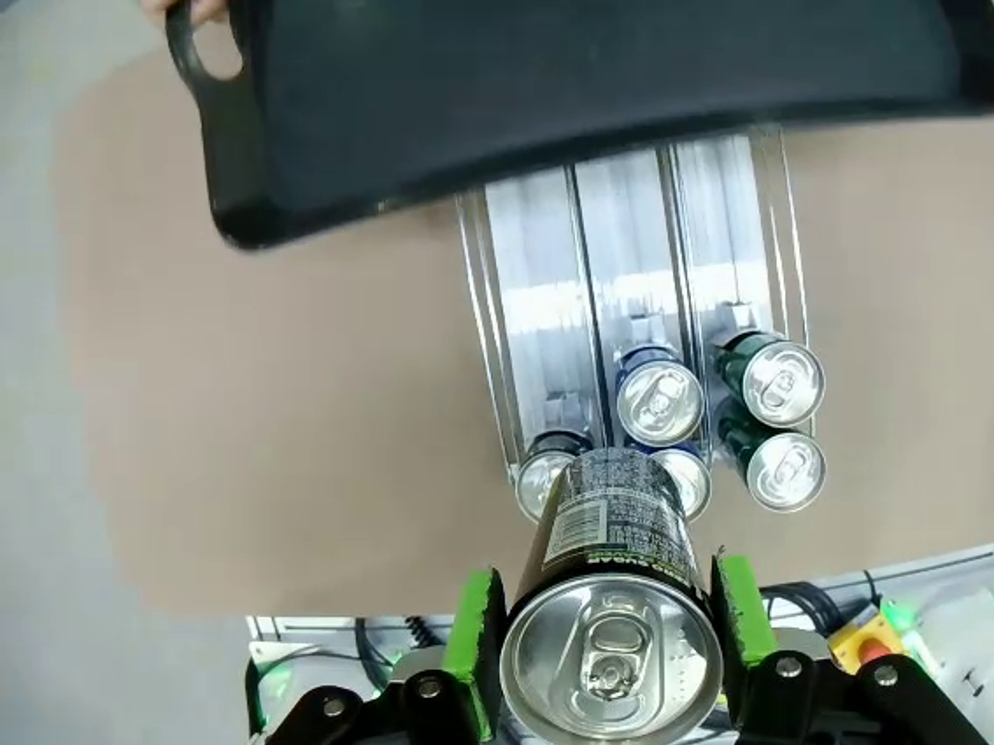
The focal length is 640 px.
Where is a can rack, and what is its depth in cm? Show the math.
Position in the image: (663, 246)
Edge pixels: (481, 342), (802, 284)
Size in the image = √((802 - 481)² + (342 - 284)²) = 326 px
Physical size ≈ 26.8 cm
Distance from the camera = focal length × physical size / size in the image = 640 × 26.8 / 326 = 52.6 cm
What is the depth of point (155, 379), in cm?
54.4
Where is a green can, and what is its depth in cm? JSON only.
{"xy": [773, 374], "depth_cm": 36.6}
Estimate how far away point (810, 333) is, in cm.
49.5
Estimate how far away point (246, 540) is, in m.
0.577
